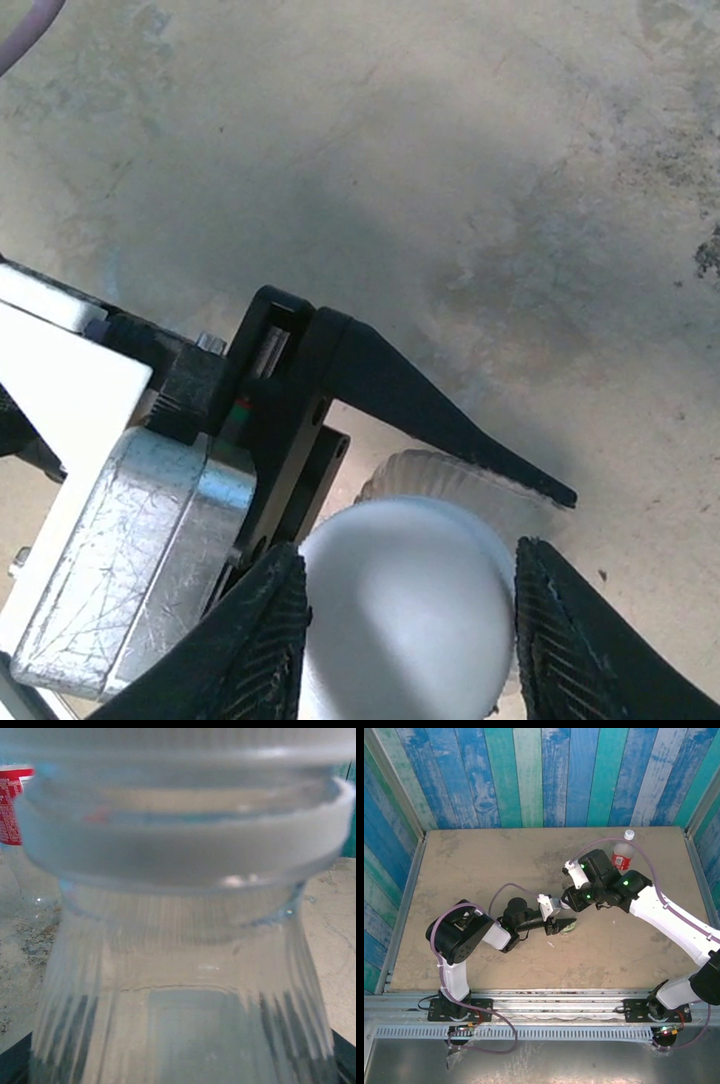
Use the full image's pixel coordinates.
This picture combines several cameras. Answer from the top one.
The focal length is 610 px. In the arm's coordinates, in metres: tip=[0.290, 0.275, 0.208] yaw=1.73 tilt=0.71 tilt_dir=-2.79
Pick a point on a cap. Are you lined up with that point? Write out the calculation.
Cap: pixel (404, 626)
Where the gripper would land, going straight down: (419, 568)
Error right in the picture ≈ -0.003 m
Error up in the picture ≈ -0.009 m
Picture right, in the arm's axes = (cos(yaw), sin(yaw)) = (cos(1.73), sin(1.73)) = (-0.159, 0.987)
Picture up, in the arm's axes = (-sin(yaw), cos(yaw)) = (-0.987, -0.159)
Move = error right * picture right + error up * picture up = -0.003 * (-0.159, 0.987) + (-0.009) * (-0.987, -0.159) = (0.009, -0.002) m
New position = tip + move = (0.290, 0.275) + (0.009, -0.002) = (0.299, 0.273) m
Distance to move = sqrt(0.009^2 + (-0.002)^2) = 0.009 m
Lined up (within 0.02 m)? 0.009 < 0.02, so yes
